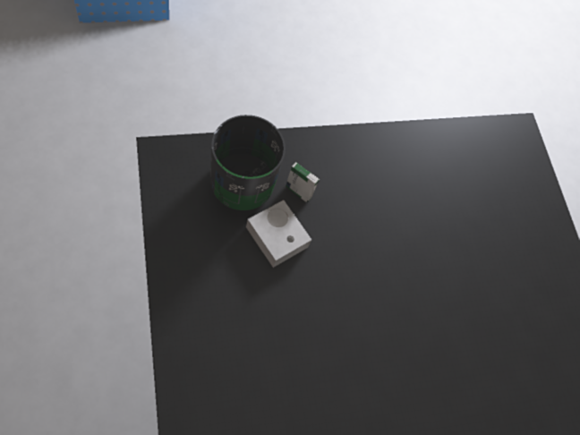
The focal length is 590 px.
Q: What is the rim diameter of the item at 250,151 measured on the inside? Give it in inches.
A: 5.1 inches.
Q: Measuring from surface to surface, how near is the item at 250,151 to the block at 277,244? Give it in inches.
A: 0.9 inches.
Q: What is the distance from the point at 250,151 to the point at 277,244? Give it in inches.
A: 8.7 inches.
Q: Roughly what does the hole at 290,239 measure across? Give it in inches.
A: 0.6 inches.
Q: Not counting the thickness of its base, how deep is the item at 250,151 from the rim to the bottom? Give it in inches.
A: 5.2 inches.
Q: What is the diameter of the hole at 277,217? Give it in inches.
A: 1.7 inches.
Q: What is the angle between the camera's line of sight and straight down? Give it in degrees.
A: 26 degrees.
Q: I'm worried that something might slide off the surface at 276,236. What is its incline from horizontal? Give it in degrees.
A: 0 degrees.
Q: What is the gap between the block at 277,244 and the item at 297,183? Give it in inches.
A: 1.8 inches.
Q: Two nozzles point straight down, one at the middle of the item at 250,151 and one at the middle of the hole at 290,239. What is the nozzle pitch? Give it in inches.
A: 6.5 inches.
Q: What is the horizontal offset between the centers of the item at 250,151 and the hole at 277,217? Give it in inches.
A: 4.6 inches.
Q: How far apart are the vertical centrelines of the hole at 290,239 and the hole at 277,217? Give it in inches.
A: 2.0 inches.
